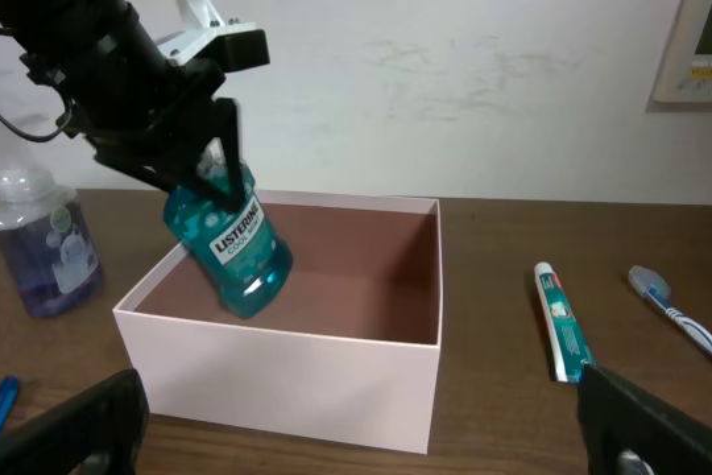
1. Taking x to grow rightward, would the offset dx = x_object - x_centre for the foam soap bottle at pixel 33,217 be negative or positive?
negative
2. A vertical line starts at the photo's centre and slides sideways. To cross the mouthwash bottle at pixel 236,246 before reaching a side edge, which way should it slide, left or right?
left
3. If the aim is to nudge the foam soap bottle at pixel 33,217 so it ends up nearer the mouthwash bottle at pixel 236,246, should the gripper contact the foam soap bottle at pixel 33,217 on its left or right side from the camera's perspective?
left
